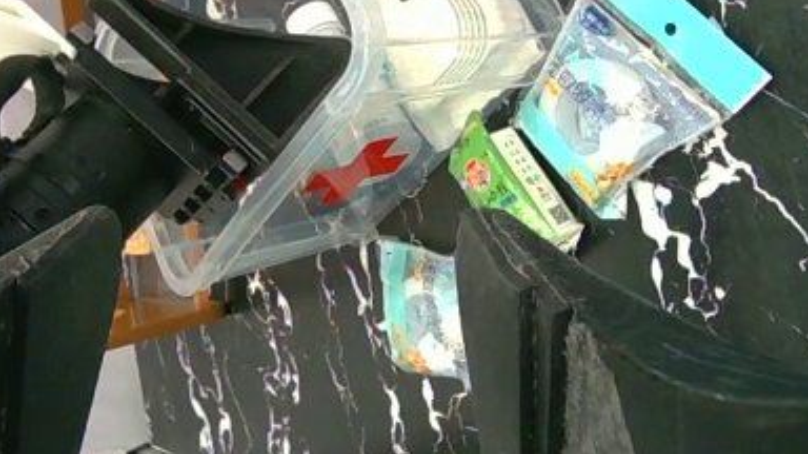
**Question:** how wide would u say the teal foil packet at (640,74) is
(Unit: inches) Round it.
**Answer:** 3 in

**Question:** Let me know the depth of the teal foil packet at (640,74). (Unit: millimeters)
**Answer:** 322 mm

